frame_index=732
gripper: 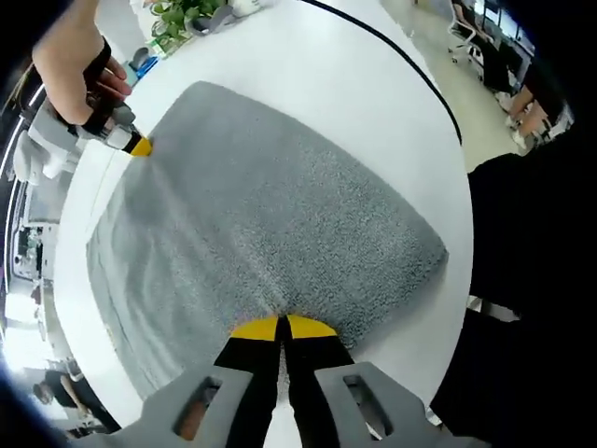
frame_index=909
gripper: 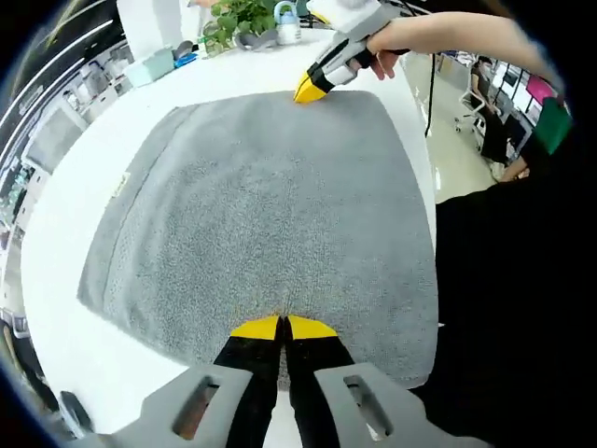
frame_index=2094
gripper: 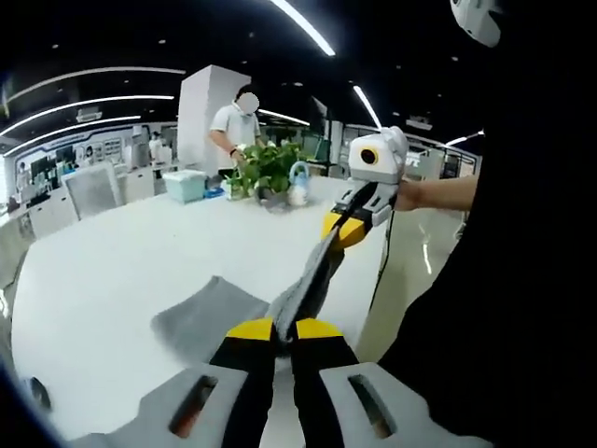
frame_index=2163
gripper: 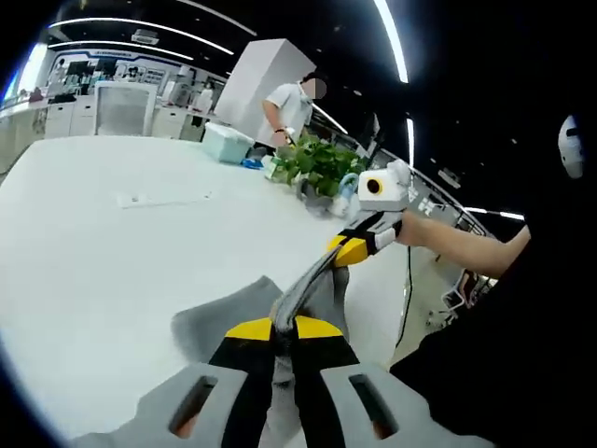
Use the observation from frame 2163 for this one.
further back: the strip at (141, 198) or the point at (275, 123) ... point at (275, 123)
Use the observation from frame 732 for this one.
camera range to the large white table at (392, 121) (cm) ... 13.2
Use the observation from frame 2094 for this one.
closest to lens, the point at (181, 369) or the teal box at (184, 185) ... point at (181, 369)
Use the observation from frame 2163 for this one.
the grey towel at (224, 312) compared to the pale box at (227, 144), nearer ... grey towel
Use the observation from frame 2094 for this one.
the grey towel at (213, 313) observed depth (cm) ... 30.8
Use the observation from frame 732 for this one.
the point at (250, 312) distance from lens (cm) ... 11.7
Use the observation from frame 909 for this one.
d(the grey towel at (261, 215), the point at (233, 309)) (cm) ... 7.4
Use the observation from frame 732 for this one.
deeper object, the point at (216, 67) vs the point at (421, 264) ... point at (216, 67)
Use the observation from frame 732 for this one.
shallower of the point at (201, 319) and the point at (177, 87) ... point at (201, 319)
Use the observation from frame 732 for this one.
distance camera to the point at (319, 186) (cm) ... 12.1
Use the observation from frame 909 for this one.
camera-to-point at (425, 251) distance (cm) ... 13.1
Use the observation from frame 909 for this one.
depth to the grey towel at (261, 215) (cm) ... 15.3
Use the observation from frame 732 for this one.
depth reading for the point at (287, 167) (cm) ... 13.0
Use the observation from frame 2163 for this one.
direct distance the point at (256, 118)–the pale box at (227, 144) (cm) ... 274.7
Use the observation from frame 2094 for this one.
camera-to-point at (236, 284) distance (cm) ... 40.1
